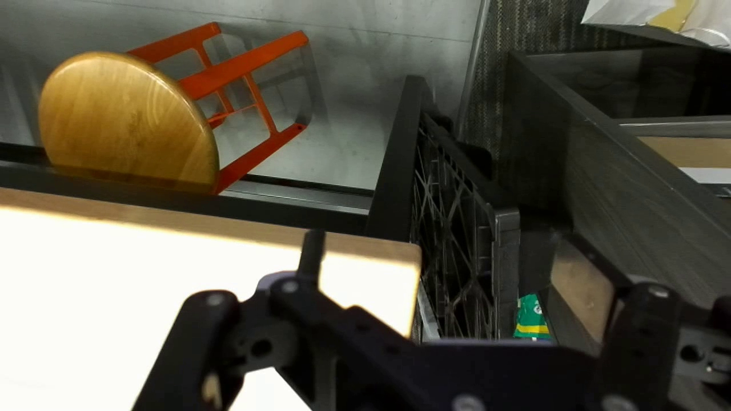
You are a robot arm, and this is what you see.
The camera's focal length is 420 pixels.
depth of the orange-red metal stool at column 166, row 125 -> The camera is 0.717 metres from the orange-red metal stool at column 166, row 125.
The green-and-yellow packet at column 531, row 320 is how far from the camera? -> That's 0.990 metres.
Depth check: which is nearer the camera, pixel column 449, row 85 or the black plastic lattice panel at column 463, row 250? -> It looks like the black plastic lattice panel at column 463, row 250 is nearer.
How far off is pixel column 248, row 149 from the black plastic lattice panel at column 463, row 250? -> About 0.904 metres apart.
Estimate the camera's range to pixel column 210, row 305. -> Roughly 0.103 metres.
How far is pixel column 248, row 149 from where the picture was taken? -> Depth: 1.437 metres.
